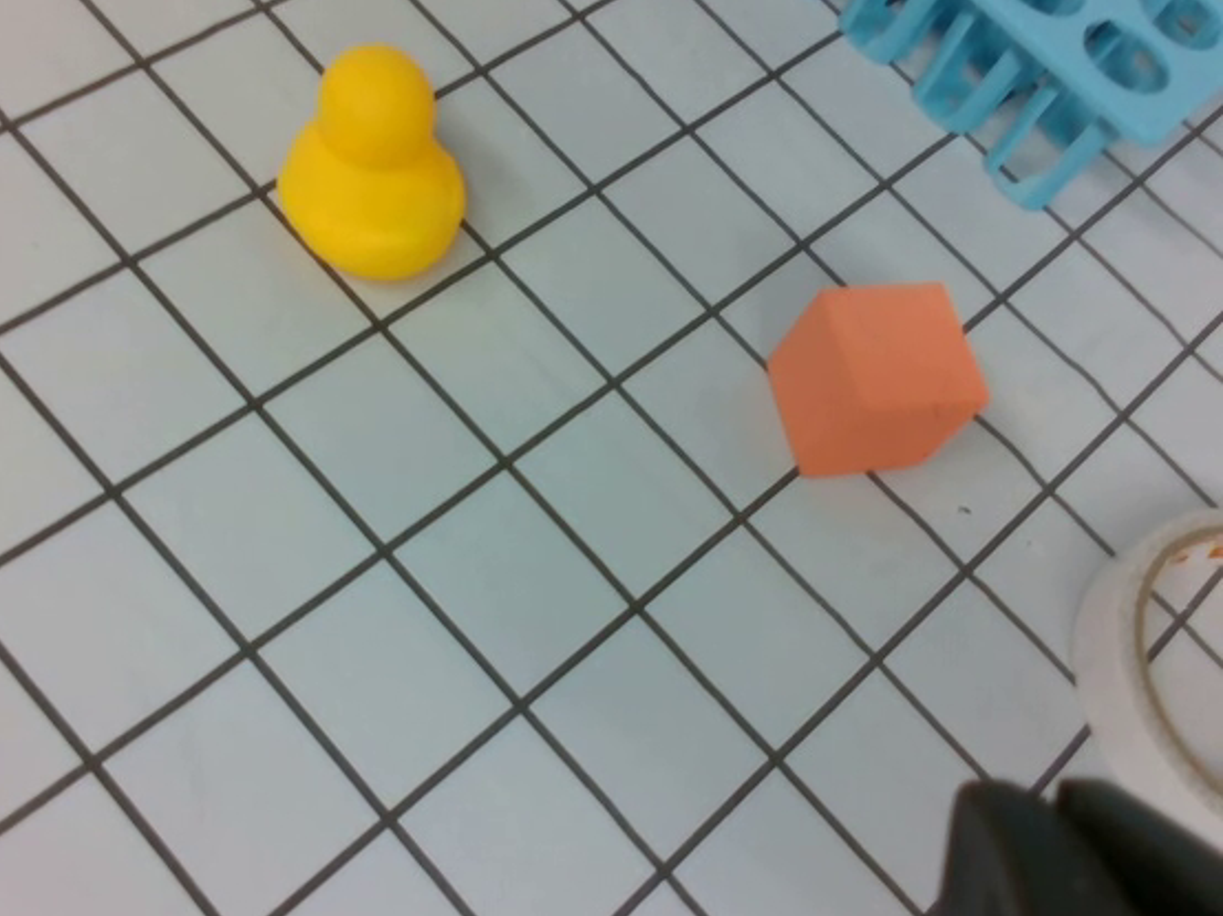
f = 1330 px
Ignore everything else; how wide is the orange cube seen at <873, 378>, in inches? The width across the orange cube seen at <873, 378> works out to 2.0in.
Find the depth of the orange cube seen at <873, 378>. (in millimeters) The orange cube seen at <873, 378> has a depth from the camera of 331mm.
